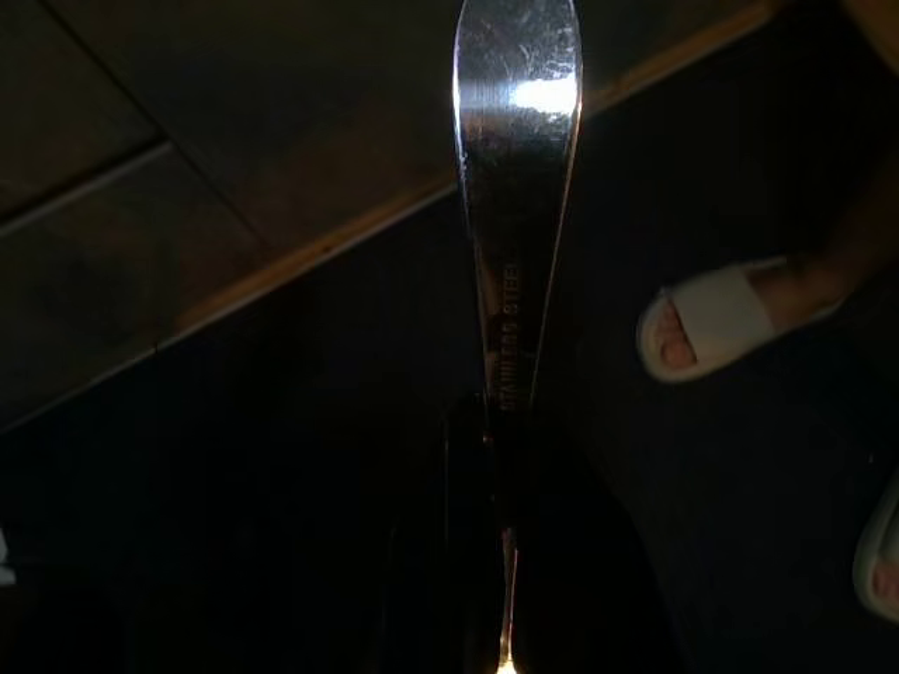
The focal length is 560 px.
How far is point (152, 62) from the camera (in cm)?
37.0
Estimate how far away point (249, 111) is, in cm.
44.7
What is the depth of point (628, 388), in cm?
67.7
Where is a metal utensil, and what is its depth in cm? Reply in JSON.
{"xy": [516, 73], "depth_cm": 7.1}
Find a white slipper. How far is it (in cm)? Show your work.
Pixel: (725, 322)
Edges: (699, 275), (734, 361)
Apparent size = √((734 − 699)² + (361 − 275)²) = 93 px
True size ≈ 10.9 cm
Distance from the camera = focal length × true size / apparent size = 560 × 10.9 / 93 = 65.6 cm
